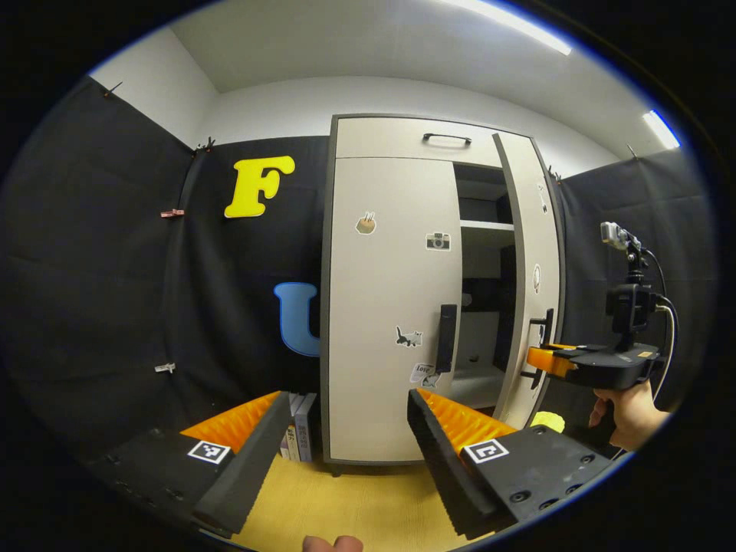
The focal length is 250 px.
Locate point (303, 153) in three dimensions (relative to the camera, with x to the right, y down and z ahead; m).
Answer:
(-0.263, -0.584, 0.899)

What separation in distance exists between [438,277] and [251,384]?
0.89 meters

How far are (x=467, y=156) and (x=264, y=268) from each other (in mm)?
778

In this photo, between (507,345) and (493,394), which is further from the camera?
(507,345)

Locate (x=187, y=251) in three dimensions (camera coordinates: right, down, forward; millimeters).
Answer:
(-702, -116, 780)

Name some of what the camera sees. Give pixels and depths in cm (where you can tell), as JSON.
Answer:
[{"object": "wooden floor", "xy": [349, 505]}, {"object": "black handle", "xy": [448, 139], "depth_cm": 47.7}, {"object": "beige shoe cabinet", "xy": [387, 139], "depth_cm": 48.1}]

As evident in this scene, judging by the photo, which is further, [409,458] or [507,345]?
[507,345]

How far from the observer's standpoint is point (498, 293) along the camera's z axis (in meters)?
0.76

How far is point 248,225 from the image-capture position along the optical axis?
857 millimetres

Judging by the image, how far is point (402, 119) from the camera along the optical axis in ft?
1.60

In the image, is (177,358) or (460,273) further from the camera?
(177,358)

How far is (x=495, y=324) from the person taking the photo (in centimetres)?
76.2

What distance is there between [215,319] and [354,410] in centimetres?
68.3

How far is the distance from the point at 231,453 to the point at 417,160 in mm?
572

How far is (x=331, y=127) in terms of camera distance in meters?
0.49

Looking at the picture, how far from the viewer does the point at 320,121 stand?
929 millimetres

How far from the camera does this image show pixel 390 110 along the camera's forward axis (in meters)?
0.94

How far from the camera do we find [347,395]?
45.8cm
